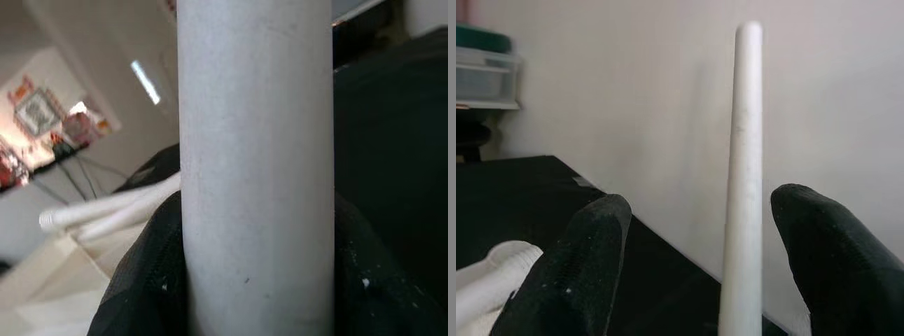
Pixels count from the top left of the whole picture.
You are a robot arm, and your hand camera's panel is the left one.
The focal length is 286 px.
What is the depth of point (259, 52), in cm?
5.5
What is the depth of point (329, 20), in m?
0.063
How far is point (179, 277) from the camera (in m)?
0.064
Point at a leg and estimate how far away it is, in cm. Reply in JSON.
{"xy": [255, 140], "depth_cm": 5.6}
